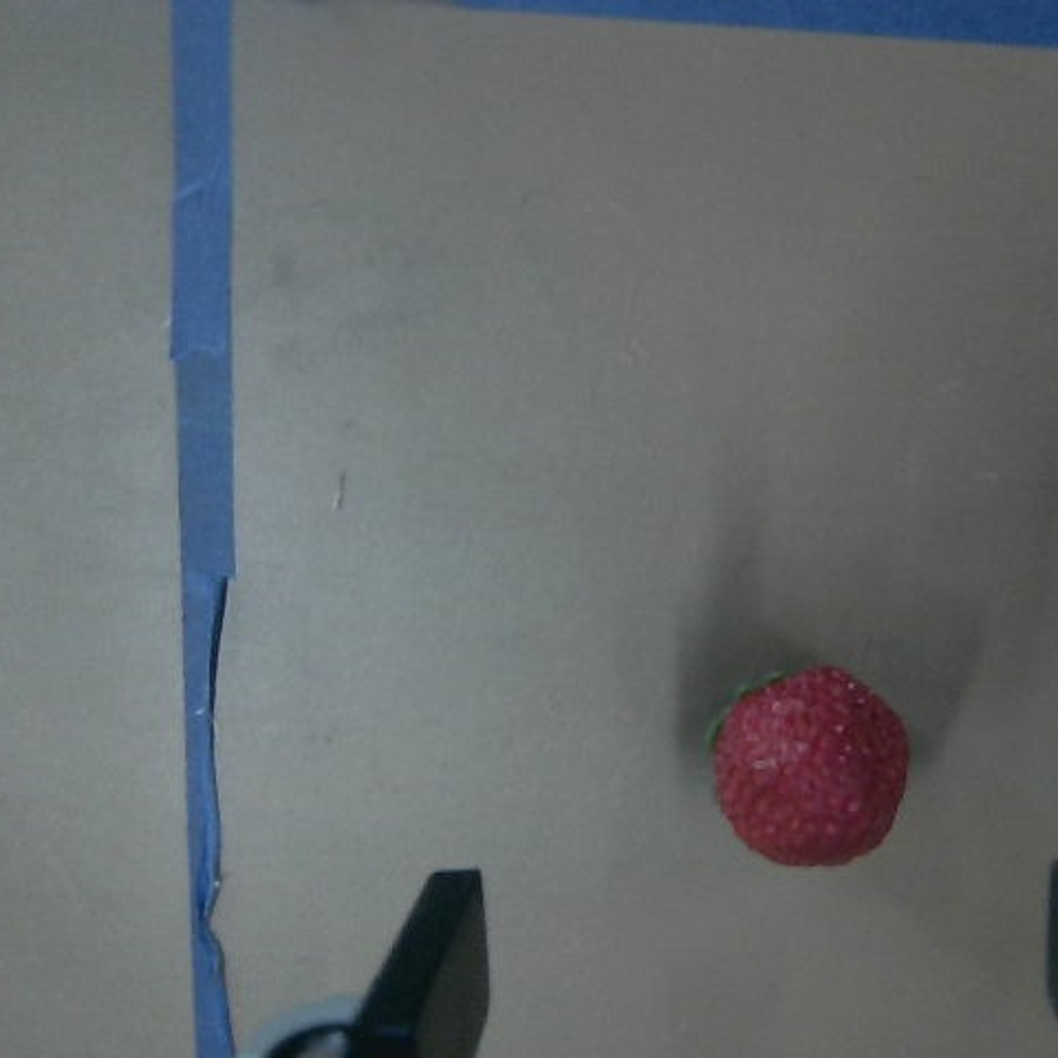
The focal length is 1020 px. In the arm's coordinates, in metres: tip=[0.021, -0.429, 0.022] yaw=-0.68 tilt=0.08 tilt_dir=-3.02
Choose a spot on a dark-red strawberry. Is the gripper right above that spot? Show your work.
Dark-red strawberry: at (810, 743)
Where the gripper would land: (761, 884)
Error right in the picture ~ 0.008 m
Error up in the picture ~ 0.025 m
Picture right, in the arm's axes = (cos(yaw), sin(yaw)) = (cos(-0.68), sin(-0.68)) = (0.778, -0.629)
Picture up, in the arm's axes = (-sin(yaw), cos(yaw)) = (0.629, 0.778)
Move = error right * picture right + error up * picture up = 0.008 * (0.778, -0.629) + 0.025 * (0.629, 0.778) = (0.022, 0.014) m
New position = tip + move = (0.021, -0.429) + (0.022, 0.014) = (0.043, -0.415) m
Length of the move = sqrt(0.022**2 + 0.014**2) = 0.026 m
Lined up (within 0.02 m)? 0.026 >= 0.02, so no
